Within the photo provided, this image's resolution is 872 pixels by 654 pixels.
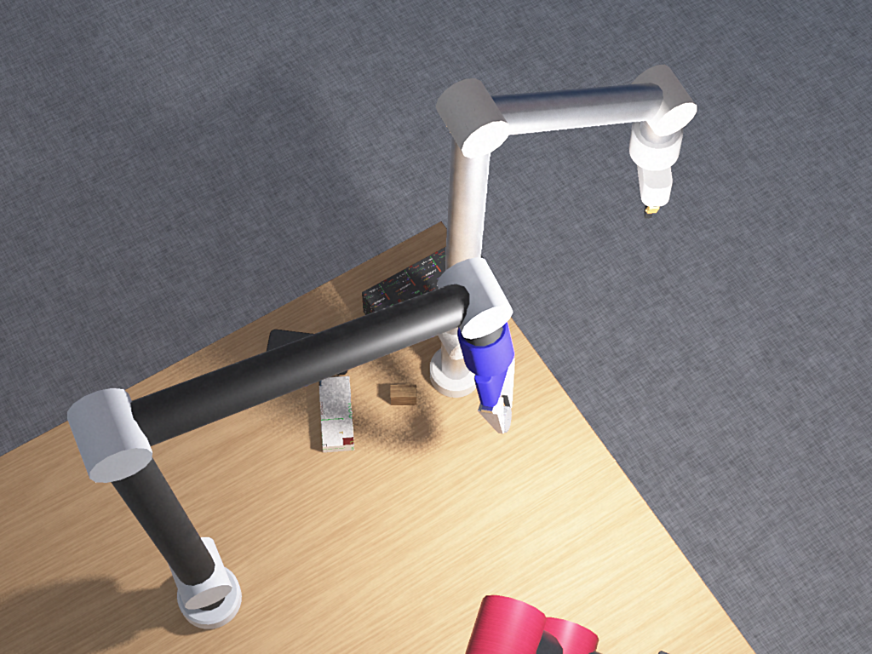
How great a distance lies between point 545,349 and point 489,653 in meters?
1.61

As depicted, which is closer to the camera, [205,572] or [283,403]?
[205,572]

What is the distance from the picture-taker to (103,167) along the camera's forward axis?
368.1cm

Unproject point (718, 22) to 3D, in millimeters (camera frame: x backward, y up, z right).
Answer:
(-3913, 826, 766)

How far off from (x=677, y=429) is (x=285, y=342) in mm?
1264

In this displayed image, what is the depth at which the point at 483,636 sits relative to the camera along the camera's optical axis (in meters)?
1.93

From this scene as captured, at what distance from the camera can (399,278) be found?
241.9cm

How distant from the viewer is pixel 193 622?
2197 millimetres

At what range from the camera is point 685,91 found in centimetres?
193.9

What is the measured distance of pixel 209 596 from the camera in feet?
6.90

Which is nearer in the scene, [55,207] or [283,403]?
[283,403]

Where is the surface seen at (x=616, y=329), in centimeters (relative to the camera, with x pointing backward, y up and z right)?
(-349.0, -0.7, 43.6)

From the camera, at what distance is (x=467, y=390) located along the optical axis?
7.822 feet

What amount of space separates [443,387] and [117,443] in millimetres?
878

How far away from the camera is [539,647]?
6.418ft

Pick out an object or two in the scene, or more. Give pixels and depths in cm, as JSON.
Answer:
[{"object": "block", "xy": [404, 394], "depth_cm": 236.6}]

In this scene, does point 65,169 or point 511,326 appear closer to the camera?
point 511,326

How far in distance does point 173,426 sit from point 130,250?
2014 mm
